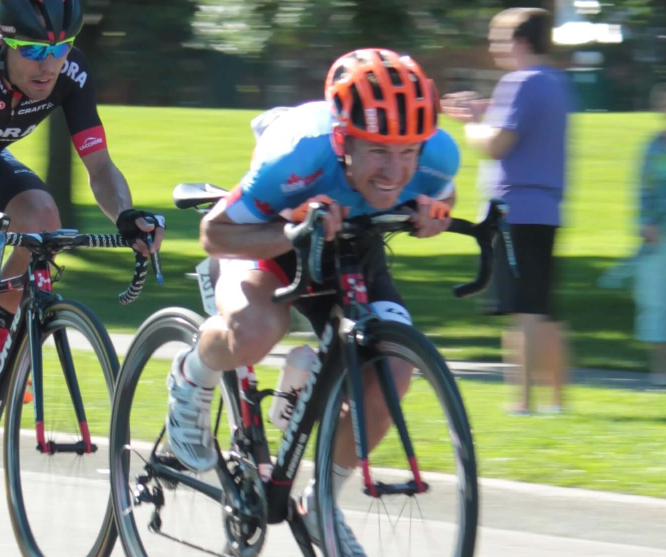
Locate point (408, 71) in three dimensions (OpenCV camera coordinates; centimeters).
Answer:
(20, -55, 1082)

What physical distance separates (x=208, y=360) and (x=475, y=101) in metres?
9.20

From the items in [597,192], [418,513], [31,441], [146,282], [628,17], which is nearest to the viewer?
[418,513]

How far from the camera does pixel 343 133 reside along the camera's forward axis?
10.9 metres

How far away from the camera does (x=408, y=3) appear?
118ft

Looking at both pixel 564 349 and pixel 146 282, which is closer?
pixel 564 349

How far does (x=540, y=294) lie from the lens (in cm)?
2056

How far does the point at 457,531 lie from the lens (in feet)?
34.6

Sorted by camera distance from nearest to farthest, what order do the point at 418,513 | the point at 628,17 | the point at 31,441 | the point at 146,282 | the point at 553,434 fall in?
the point at 418,513
the point at 31,441
the point at 553,434
the point at 146,282
the point at 628,17

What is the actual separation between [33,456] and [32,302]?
1.94ft

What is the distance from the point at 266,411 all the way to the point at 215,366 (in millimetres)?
264

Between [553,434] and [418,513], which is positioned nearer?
[418,513]

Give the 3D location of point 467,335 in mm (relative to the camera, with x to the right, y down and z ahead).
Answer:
(1046, 441, 31782)

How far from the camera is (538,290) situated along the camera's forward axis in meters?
20.6

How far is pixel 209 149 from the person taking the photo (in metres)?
78.3

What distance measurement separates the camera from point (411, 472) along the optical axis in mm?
10875

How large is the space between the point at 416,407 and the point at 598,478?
5.22 m

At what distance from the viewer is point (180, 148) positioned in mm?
78332

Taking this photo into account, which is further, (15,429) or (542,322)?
(542,322)

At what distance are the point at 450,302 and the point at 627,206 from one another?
24911 millimetres

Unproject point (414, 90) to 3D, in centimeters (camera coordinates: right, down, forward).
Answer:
(22, -50, 1075)

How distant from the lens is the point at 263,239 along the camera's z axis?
11.2 metres

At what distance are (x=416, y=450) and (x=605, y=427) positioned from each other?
27.0ft
